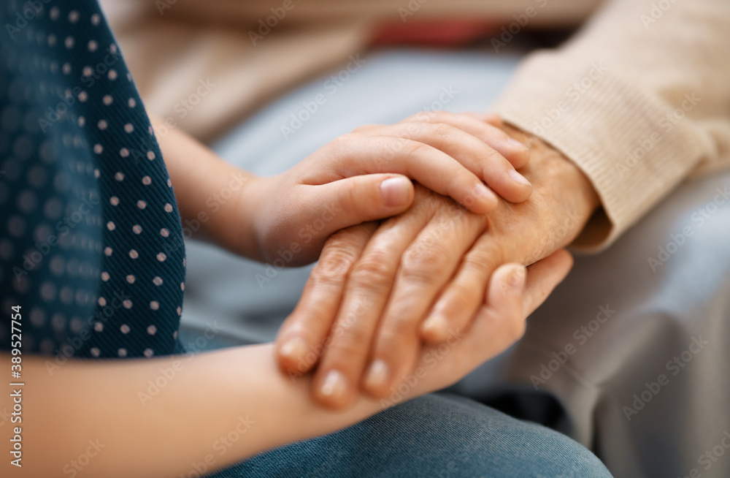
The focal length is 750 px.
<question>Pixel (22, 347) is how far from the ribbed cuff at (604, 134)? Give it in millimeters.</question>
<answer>Estimated: 241mm.</answer>
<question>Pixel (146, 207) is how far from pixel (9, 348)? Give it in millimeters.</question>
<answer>Estimated: 61mm.</answer>
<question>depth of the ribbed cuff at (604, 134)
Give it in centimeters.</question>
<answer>32.2cm, roughly.</answer>
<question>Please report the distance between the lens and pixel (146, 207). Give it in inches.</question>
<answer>About 9.9in.</answer>
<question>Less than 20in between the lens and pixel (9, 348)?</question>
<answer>yes</answer>
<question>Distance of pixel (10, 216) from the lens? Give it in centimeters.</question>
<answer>Maybe 21.6cm.</answer>
